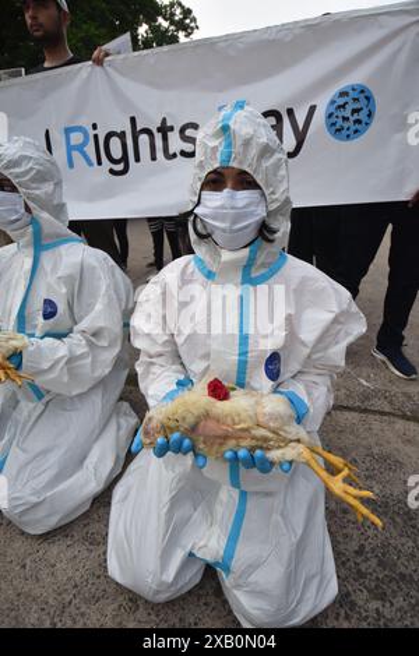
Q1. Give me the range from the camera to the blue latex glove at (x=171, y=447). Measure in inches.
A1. 29.8 inches

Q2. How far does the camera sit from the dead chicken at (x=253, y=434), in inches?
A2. 27.9 inches

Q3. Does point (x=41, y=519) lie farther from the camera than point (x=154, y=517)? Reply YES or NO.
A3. YES

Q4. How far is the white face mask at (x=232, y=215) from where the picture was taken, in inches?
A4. 32.8 inches

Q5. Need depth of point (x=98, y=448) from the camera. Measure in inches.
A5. 46.1 inches

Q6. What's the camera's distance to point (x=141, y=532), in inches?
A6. 36.2 inches

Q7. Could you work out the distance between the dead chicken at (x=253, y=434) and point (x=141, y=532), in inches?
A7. 15.5 inches

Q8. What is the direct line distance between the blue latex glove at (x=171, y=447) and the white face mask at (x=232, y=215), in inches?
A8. 17.4 inches

